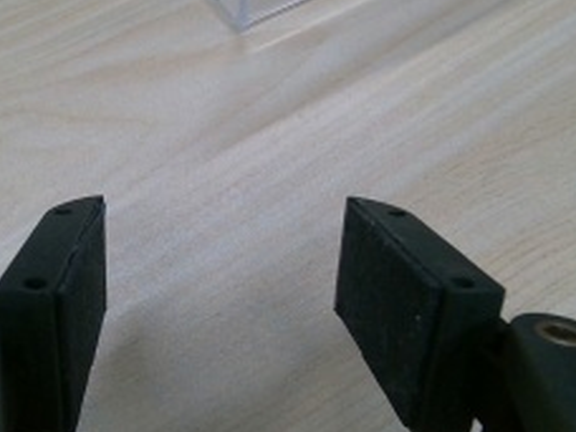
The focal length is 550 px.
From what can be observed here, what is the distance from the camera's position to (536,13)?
6.93 inches

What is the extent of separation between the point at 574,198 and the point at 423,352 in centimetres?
8.7

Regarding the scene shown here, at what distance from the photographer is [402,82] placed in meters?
0.158

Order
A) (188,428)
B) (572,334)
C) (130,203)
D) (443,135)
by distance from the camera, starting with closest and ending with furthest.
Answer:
(572,334)
(188,428)
(130,203)
(443,135)

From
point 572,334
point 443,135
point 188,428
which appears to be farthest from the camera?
point 443,135

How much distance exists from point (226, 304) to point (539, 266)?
72 mm

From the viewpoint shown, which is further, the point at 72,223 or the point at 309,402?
the point at 309,402

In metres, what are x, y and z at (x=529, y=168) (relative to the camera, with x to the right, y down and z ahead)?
(0.059, -0.012, 0.149)

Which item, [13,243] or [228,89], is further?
[228,89]

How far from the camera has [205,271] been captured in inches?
4.90

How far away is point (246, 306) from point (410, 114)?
2.72 inches

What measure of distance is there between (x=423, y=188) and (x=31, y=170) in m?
0.097

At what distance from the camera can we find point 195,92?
0.486 feet

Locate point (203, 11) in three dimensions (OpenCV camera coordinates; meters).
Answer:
(-0.025, -0.060, 0.162)

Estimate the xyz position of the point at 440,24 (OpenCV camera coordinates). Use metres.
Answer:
(0.043, -0.055, 0.170)

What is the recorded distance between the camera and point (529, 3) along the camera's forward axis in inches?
6.99

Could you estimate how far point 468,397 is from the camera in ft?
0.262

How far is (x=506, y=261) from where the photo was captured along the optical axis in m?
0.135

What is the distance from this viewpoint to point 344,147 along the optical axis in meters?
0.145

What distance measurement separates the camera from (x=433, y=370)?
7.8 cm

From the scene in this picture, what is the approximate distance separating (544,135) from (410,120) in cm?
3.4

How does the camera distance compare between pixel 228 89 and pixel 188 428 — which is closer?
pixel 188 428

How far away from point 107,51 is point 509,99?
0.361ft
